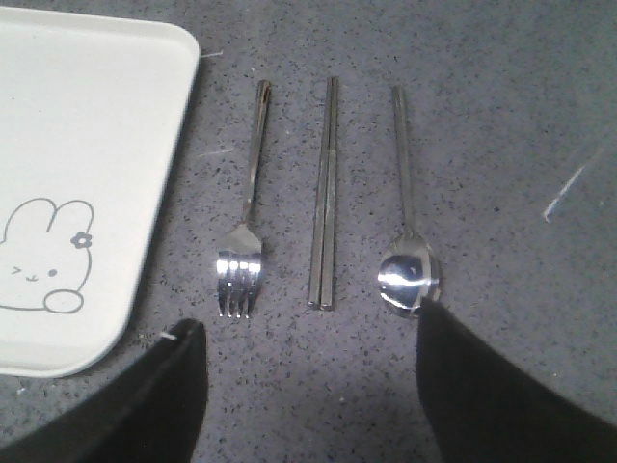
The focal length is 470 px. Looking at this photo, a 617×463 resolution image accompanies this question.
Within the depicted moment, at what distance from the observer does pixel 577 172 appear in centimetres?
33.2

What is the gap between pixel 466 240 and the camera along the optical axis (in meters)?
0.296

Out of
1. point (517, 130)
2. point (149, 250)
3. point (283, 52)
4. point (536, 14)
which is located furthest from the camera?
point (536, 14)

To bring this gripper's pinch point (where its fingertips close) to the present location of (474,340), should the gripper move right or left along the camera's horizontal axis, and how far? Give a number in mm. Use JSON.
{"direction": "right", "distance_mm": 31}

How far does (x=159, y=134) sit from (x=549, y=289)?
0.868 ft

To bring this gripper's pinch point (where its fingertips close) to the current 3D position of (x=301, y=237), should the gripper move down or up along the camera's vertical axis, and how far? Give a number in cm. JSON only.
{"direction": "up", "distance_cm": 2.1}

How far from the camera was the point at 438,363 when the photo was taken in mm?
102

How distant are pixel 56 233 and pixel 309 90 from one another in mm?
198

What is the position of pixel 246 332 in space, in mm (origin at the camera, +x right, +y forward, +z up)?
(-32, 256, -60)

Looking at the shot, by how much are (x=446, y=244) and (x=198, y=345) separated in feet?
0.717

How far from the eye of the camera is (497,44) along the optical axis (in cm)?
39.9

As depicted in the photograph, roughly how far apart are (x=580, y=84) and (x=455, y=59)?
0.328ft

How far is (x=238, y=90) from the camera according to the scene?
352 mm

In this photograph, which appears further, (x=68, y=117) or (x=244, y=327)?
(x=68, y=117)

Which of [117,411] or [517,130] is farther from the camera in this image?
[517,130]

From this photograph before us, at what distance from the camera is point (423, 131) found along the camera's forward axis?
1.123ft

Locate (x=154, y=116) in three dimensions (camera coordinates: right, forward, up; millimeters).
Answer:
(-104, 330, 72)

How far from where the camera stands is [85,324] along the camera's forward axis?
25.0 centimetres

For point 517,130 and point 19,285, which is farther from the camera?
point 517,130

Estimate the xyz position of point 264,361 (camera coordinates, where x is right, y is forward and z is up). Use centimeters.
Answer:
(-2.1, 24.9, -7.4)

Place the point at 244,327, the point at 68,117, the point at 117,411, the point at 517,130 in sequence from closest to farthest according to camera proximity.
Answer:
the point at 117,411 < the point at 244,327 < the point at 68,117 < the point at 517,130

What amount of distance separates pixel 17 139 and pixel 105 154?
0.058 m

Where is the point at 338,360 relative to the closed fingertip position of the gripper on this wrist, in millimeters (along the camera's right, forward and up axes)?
(15, 135, -42)

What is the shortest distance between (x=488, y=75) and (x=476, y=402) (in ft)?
1.145

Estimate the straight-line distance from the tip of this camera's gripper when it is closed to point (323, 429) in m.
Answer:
0.137

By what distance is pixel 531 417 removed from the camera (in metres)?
0.070

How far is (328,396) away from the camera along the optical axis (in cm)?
24.2
